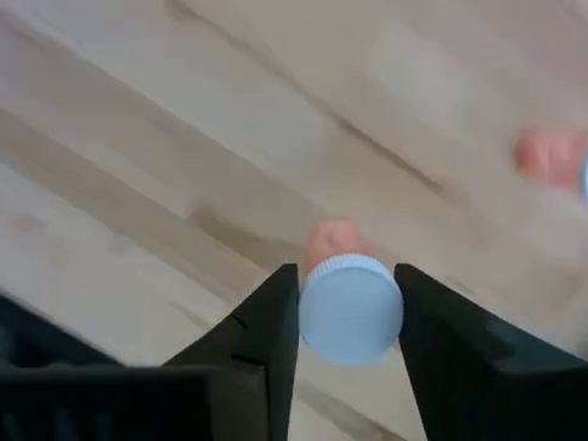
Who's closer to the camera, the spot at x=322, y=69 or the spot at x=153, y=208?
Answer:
the spot at x=322, y=69
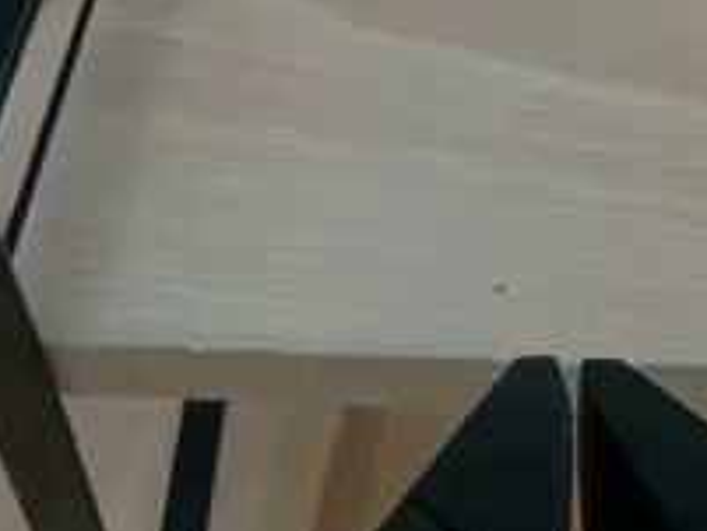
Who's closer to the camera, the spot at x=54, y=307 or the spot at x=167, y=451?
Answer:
the spot at x=54, y=307
